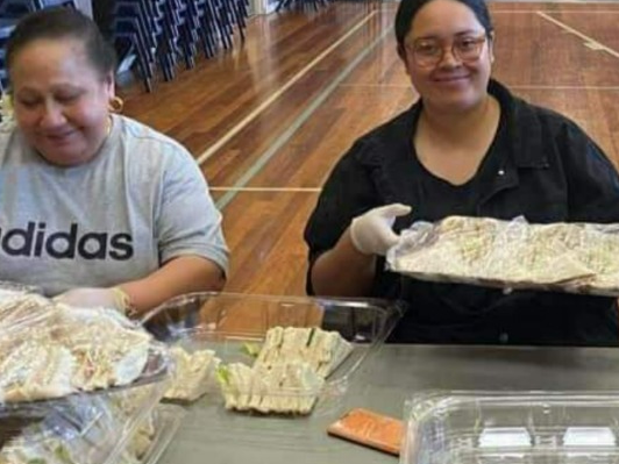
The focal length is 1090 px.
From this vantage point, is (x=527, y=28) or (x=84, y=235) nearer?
(x=84, y=235)

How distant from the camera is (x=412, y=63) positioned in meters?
1.81

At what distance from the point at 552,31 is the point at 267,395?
792cm

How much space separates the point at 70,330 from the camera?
3.98 feet

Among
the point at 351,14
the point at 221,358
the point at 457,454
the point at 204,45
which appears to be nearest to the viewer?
the point at 457,454

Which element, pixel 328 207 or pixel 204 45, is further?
pixel 204 45

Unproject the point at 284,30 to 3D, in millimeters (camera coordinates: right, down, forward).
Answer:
(-215, -1764, 9634)

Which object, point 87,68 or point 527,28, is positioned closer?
point 87,68

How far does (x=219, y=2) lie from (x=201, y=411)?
7390mm

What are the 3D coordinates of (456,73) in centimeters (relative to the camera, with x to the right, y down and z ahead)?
(24, -26, 178)

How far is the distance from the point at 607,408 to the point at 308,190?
344 cm

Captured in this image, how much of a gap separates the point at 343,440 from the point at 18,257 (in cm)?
82

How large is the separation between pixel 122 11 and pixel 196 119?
109 cm

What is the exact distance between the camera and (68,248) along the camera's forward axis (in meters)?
1.88

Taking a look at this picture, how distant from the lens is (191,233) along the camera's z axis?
1903 mm

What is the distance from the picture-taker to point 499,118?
1846 mm

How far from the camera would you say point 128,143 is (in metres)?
1.92

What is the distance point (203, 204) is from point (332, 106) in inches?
179

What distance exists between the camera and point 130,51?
6.99 metres

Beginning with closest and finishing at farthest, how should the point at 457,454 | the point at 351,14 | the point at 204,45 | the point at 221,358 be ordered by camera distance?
the point at 457,454 < the point at 221,358 < the point at 204,45 < the point at 351,14

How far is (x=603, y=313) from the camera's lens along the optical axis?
5.65 ft

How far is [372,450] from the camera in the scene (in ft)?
4.17

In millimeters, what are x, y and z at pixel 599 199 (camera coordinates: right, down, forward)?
(483, -55, 1785)
